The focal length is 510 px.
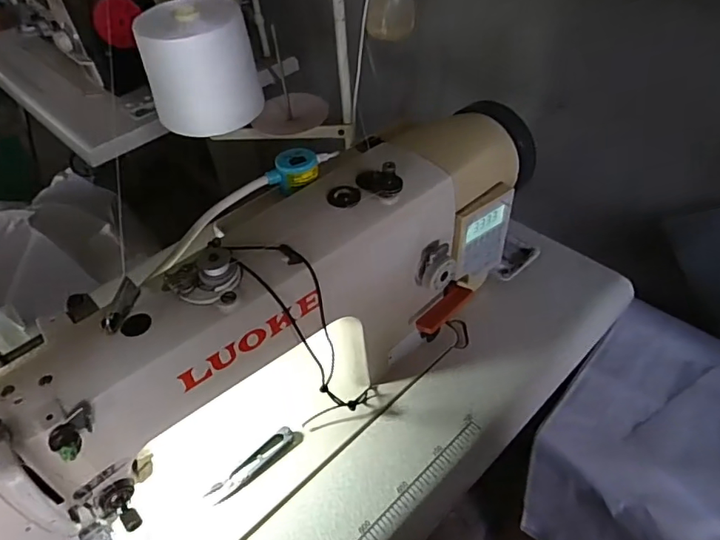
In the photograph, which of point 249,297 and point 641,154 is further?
point 641,154

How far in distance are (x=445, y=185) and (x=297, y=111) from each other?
1.441 ft

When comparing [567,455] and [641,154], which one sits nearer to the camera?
[567,455]

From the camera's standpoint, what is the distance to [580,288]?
0.670m

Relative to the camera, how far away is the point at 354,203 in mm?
451

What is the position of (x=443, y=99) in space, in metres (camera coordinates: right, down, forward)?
(0.175, -0.358, 1.069)

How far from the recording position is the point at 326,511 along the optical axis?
47.9cm

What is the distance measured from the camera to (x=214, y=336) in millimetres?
367

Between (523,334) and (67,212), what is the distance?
1.302 metres

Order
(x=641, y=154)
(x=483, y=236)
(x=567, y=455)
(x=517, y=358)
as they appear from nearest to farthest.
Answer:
(x=483, y=236)
(x=517, y=358)
(x=567, y=455)
(x=641, y=154)

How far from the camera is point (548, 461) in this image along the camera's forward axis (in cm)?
74.5

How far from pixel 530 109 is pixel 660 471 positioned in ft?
2.026

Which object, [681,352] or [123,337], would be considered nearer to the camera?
[123,337]

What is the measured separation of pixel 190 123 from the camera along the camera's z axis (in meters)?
0.798

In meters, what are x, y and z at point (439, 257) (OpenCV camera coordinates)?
(0.077, -0.012, 0.491)

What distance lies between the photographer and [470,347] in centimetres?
60.8

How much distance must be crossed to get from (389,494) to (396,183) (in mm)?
294

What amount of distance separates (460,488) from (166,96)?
67.8 centimetres

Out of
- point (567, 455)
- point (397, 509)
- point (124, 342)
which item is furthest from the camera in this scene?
point (567, 455)

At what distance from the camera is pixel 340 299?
0.438 meters

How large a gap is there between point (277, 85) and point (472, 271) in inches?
35.86

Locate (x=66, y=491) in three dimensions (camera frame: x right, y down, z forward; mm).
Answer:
(-198, 150, 341)

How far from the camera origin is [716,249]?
82.4cm
